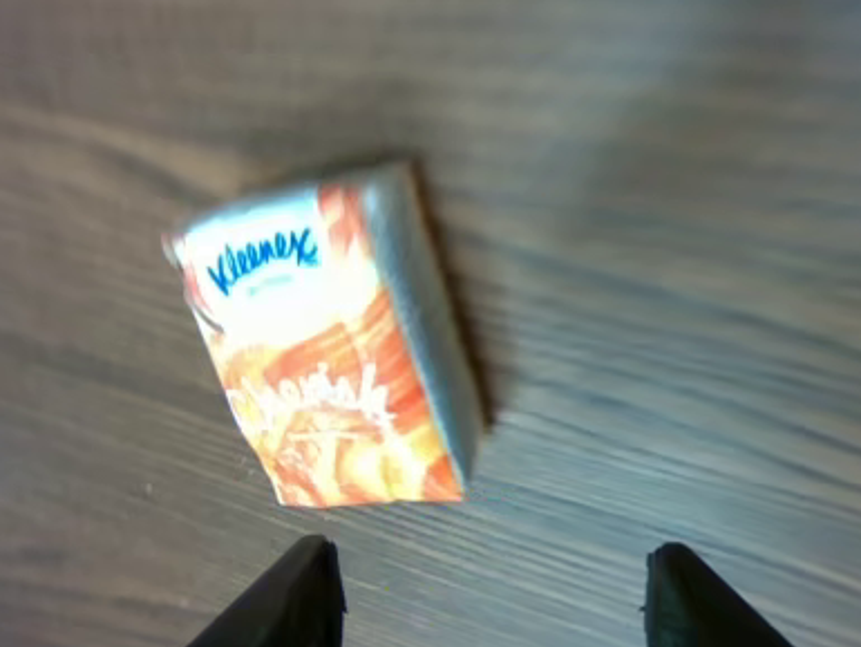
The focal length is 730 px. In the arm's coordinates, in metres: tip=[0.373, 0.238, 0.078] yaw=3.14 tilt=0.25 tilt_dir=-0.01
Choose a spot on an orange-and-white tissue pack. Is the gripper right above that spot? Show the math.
Orange-and-white tissue pack: pixel (307, 265)
Spot straight below the gripper: (602, 320)
Error right in the image ≈ -0.058 m
Error up in the image ≈ 0.018 m
Image right, in the arm's axes = (cos(yaw), sin(yaw)) = (cos(3.14), sin(3.14)) = (-1.000, 0.002)
Image up, in the arm's axes = (-sin(yaw), cos(yaw)) = (-0.002, -1.000)
Move = error right × image right + error up × image up = -0.058 × (-1.000, 0.002) + 0.018 × (-0.002, -1.000) = (0.058, -0.018) m
Target = tip + move = (0.373, 0.238) + (0.058, -0.018) = (0.431, 0.220) m
Length of the move = √(0.058² + (-0.018)²) = 0.061 m
Lined up (within 0.02 m)? 0.061 ≥ 0.02, so no
